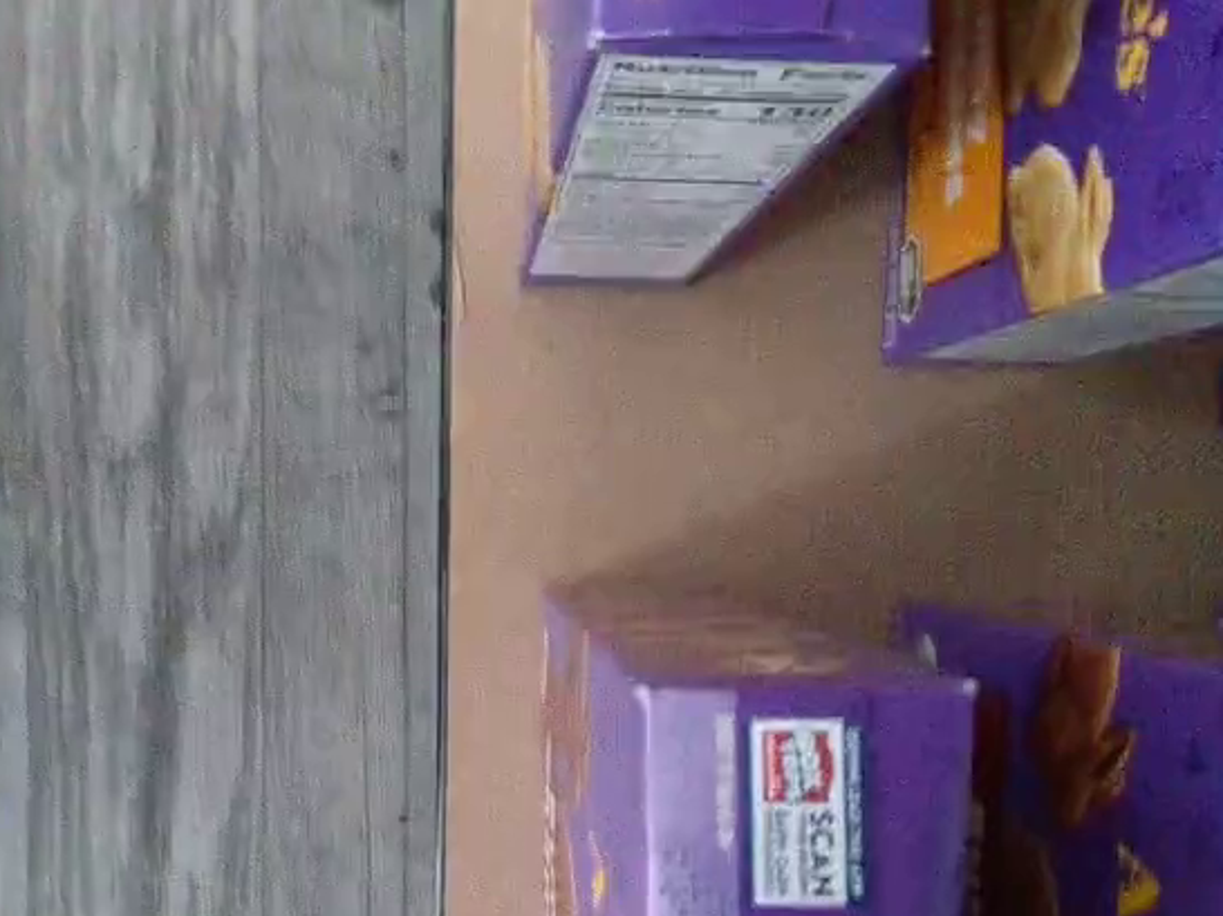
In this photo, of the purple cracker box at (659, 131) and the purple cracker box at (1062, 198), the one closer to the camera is the purple cracker box at (659, 131).
